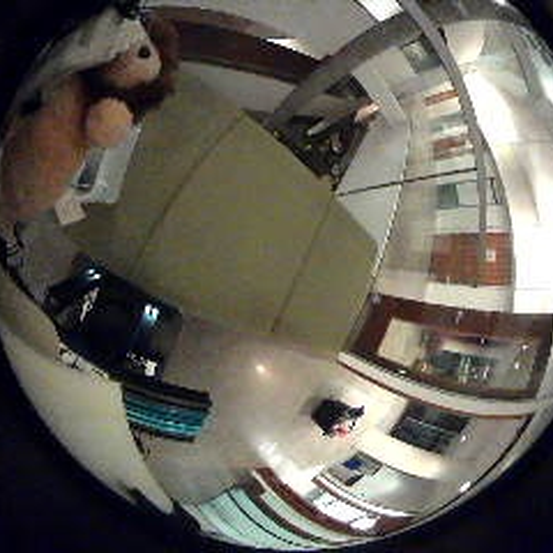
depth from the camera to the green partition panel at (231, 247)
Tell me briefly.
Approximately 57.8 cm.
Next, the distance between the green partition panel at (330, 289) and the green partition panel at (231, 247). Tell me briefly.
That's roughly 54.6 cm.
